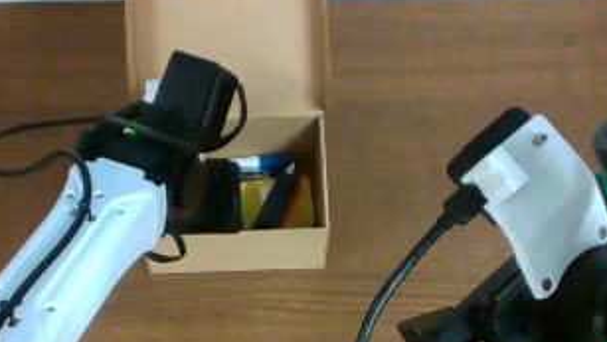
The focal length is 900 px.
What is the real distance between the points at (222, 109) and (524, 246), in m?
0.279
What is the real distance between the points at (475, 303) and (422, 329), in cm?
3.0
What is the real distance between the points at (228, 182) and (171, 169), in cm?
20.4
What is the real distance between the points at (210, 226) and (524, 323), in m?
0.418
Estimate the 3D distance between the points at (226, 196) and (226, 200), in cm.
0.4
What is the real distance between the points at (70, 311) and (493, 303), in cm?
23.8
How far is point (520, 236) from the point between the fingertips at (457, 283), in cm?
4.7
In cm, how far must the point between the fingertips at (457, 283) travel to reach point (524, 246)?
4.8
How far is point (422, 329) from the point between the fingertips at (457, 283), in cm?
9.4
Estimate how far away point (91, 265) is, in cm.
53.6
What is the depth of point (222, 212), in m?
0.800
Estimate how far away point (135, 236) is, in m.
0.586
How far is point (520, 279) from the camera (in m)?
0.431
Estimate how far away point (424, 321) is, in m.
0.460
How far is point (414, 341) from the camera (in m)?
0.503
